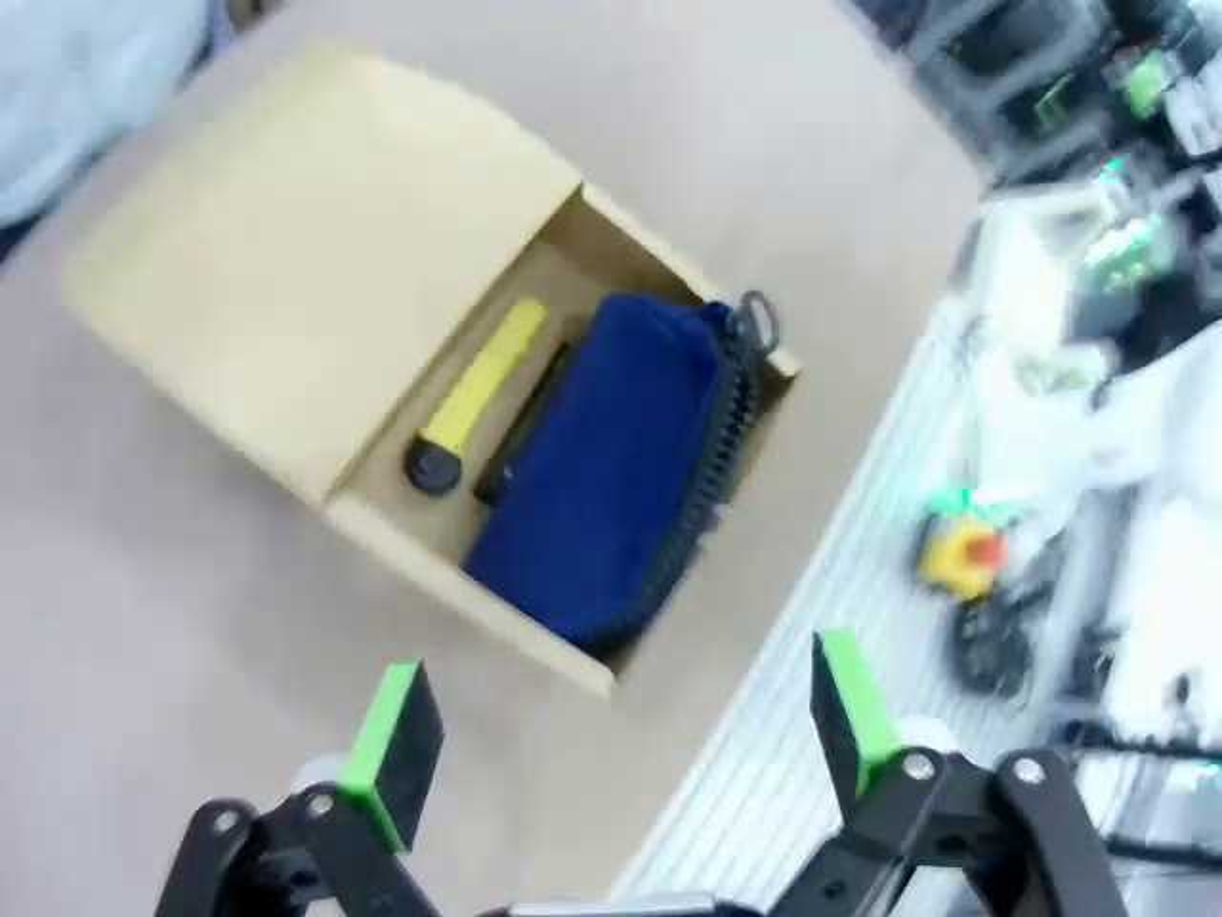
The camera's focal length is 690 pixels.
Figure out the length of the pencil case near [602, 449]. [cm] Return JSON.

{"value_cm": 20.7}

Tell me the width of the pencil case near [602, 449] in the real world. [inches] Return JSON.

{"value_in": 4.4}

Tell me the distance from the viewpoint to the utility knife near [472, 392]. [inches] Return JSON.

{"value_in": 16.6}

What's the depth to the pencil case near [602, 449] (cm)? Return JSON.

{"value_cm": 38.3}

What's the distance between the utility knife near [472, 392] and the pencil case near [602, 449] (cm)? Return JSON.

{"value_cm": 9.7}

